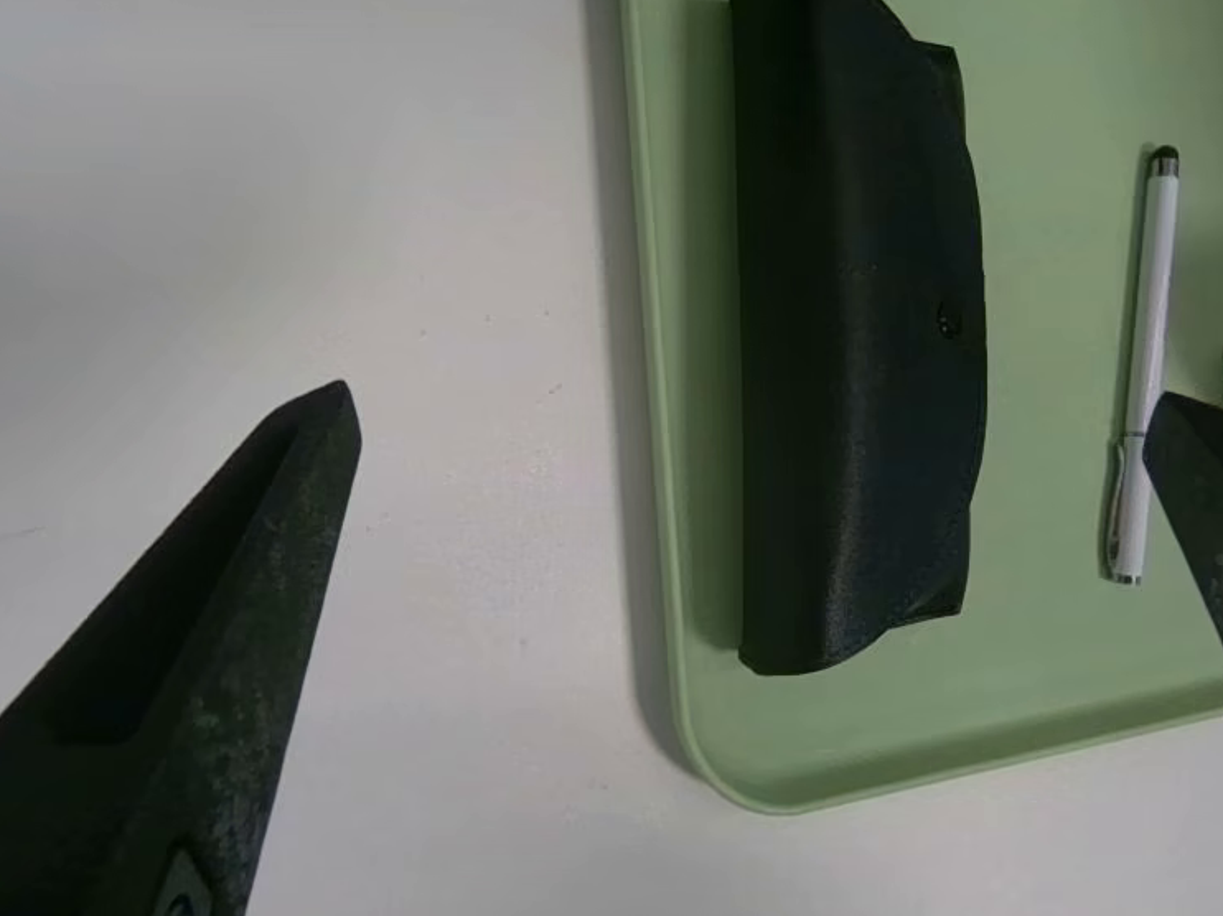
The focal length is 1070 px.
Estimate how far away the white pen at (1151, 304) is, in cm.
33.9
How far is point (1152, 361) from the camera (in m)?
0.332
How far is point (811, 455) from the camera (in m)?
0.258
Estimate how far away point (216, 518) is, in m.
0.096
